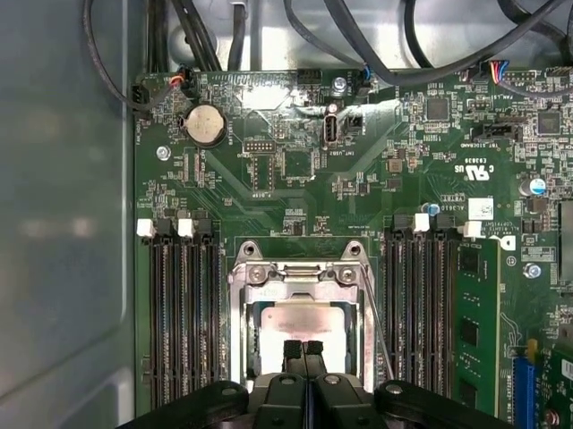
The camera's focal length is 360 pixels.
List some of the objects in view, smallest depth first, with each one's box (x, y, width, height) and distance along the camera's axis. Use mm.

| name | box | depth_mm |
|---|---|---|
| black cable | [82, 0, 91, 111] | 151 |
| black cable | [498, 80, 75, 19] | 169 |
| black cable | [323, 0, 244, 86] | 176 |
| blue expansion slot | [514, 358, 22, 71] | 177 |
| black memory slot | [443, 240, 15, 158] | 180 |
| black memory slot | [403, 239, 14, 144] | 184 |
| black memory slot | [150, 244, 12, 165] | 186 |
| black memory slot | [160, 240, 15, 164] | 187 |
| black memory slot | [207, 240, 13, 143] | 188 |
| black memory slot | [188, 244, 14, 147] | 188 |
| black memory slot | [171, 239, 12, 161] | 188 |
| green motherboard | [134, 70, 439, 358] | 189 |
| black cable | [404, 0, 29, 68] | 190 |
| black cable | [183, 0, 39, 71] | 198 |
| black cable | [171, 0, 39, 72] | 200 |
| black cable | [283, 0, 80, 68] | 203 |
| black cable | [227, 4, 19, 67] | 204 |
| black cable | [155, 0, 14, 72] | 205 |

